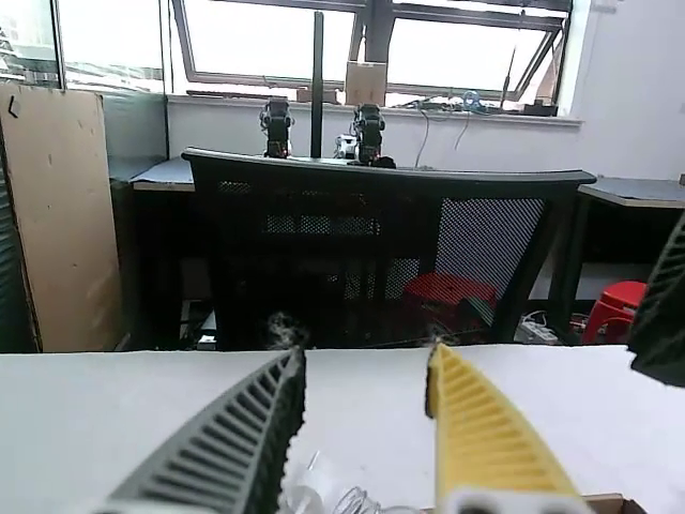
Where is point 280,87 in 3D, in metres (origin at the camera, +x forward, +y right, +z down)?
(2.163, -0.278, -0.767)

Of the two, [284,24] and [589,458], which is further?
[284,24]

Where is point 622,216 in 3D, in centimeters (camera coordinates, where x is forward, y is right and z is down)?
(193.4, 111.2, -16.9)

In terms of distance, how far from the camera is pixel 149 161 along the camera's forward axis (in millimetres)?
1773

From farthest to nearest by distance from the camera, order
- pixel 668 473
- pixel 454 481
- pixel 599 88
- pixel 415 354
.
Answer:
1. pixel 599 88
2. pixel 415 354
3. pixel 668 473
4. pixel 454 481

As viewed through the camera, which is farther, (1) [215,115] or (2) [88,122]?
(1) [215,115]

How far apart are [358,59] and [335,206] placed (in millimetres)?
1653

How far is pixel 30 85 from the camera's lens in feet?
3.174

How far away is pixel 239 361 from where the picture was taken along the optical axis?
47.6cm

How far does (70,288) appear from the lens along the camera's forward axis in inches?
41.69

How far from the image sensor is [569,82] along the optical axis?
2005mm

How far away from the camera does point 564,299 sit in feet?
6.611

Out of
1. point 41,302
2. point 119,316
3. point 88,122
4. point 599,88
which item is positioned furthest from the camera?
point 599,88

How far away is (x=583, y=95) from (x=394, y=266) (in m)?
1.767

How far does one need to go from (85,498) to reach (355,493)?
0.174 metres

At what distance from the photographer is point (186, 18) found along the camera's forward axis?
204.5 centimetres

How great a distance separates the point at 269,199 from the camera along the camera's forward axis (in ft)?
1.823

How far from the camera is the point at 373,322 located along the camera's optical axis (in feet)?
2.202

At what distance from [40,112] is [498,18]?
177.4 cm

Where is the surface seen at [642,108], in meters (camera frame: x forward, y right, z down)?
(2.013, 1.244, -0.625)

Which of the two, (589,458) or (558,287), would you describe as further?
(558,287)

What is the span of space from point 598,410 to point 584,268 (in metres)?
1.798

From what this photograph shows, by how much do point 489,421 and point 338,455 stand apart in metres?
0.285
